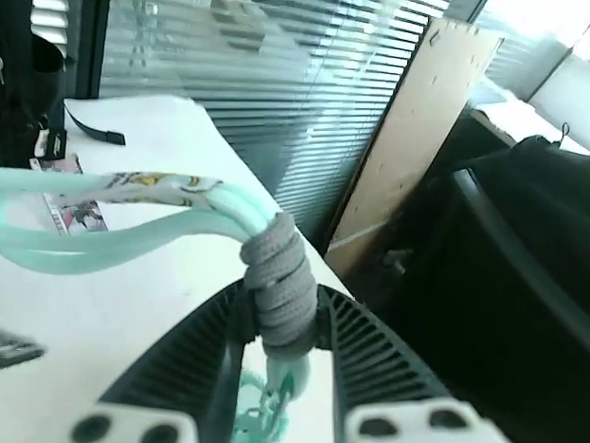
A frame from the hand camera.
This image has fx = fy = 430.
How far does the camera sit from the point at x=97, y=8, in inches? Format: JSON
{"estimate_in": 23.0}
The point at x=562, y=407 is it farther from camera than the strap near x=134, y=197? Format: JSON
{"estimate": true}
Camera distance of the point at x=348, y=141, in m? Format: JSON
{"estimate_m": 1.159}
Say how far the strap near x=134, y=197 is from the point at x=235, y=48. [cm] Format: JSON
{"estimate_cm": 73.6}
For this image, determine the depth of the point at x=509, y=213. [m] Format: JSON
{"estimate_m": 0.563}
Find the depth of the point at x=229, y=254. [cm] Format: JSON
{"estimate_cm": 55.2}
